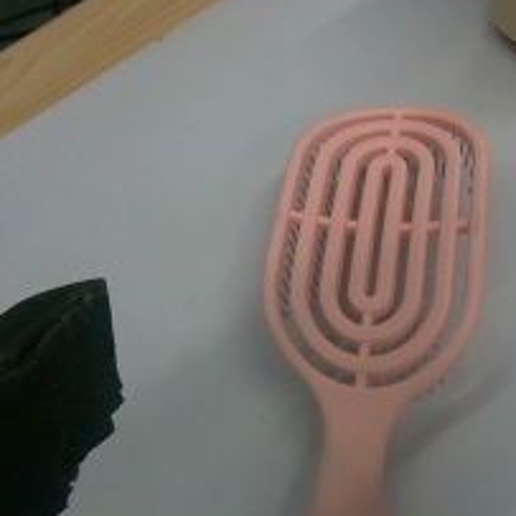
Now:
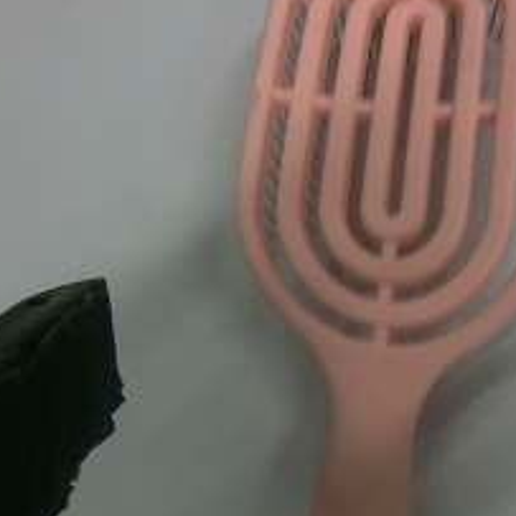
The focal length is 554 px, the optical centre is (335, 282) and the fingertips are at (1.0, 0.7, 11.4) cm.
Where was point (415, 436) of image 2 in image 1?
[385, 460]
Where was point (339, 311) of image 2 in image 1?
[332, 363]
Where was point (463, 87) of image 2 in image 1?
[418, 212]
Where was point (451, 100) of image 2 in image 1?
[409, 220]
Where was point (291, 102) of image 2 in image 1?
[301, 221]
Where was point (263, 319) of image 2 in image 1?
[275, 379]
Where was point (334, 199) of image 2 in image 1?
[330, 286]
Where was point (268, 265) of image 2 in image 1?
[283, 332]
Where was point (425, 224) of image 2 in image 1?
[392, 304]
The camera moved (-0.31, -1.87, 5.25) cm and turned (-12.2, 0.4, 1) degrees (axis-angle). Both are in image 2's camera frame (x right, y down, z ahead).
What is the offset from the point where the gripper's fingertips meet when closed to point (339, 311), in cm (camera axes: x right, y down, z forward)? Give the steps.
Same point in image 1: (332, 363)
Lens distortion: small
With the camera's turn undone = (332, 363) rotated by (12.2, -0.4, -1) degrees = (329, 244)
Shift in y = 244 - 311 = -67 px
Pixels from centre = 244 - 282 = -38 px
Depth = (focal length * move down - pixels from centre * move ahead) / shift = (554 * (-1.87) - (-38) * 5.25) / (-67) = (-1035.98 - (-199.5)) / (-67) = -836.48 / (-67) = 12.5 cm
Right of the camera = (x - centre x) * depth / focal length = (339 - 335) * 12.5 / 554 = 0.1 cm
Down from the camera = (y - centre y) * depth / focal length = (311 - 282) * 12.5 / 554 = 0.7 cm
Offset = (right, down, depth) - fingertips = (0.1, 0.7, 12.5) - (1.0, 0.7, 11.4) = (-0.9, 0.0, 1.1) cm
Between the fingers? maybe
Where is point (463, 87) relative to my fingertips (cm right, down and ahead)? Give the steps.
Same point in image 1: (418, 212)
Lens distortion: small
With the camera's turn undone = (418, 212) rotated by (12.2, -0.4, -1) degrees = (416, 86)
Shift in x = 416 - 463 = -47 px
Pixels from centre = 416 - 335 = 81 px
Depth = (focal length * move right - pixels from centre * move ahead) / shift = (554 * (-0.31) - 81 * 5.25) / (-47) = (-171.74 - 425.25) / (-47) = -596.99 / (-47) = 12.7 cm
Right of the camera = (x - centre x) * depth / focal length = (463 - 335) * 12.7 / 554 = 2.9 cm
Down from the camera = (y - centre y) * depth / focal length = (87 - 282) * 12.7 / 554 = -4.5 cm
Offset = (right, down, depth) - fingertips = (2.9, -4.5, 12.7) - (1.0, 0.7, 11.4) = (1.9, -5.2, 1.3) cm
Between the fingers? no
